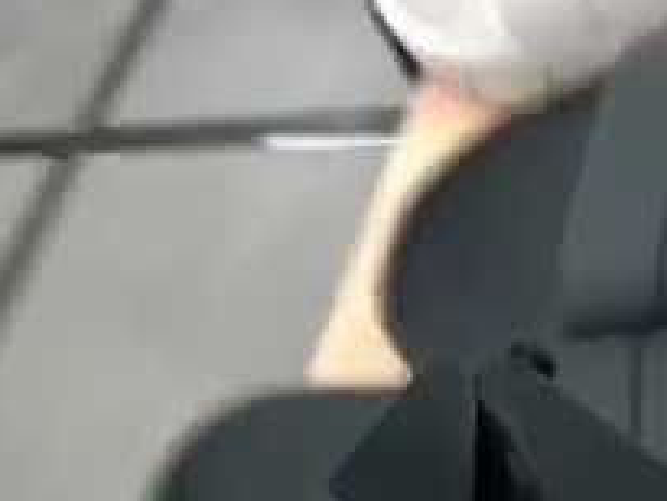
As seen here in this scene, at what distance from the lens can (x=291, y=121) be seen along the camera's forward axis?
1.924 metres

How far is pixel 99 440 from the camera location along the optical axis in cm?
169.0

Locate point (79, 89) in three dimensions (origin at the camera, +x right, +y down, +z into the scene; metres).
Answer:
(-0.554, -0.354, 2.316)

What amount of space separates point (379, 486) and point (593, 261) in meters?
0.109

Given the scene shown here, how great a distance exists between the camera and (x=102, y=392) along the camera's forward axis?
68.88 inches

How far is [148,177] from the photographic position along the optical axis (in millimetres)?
2028

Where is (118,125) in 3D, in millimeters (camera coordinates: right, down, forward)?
(-438, -258, 2167)

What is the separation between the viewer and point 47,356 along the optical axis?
1862 mm

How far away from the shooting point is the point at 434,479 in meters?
0.076

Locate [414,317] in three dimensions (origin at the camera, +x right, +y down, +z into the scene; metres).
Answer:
(0.017, 0.013, 0.217)

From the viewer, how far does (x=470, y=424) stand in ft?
0.285

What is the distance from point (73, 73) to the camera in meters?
2.366

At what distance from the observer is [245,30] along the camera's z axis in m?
2.157
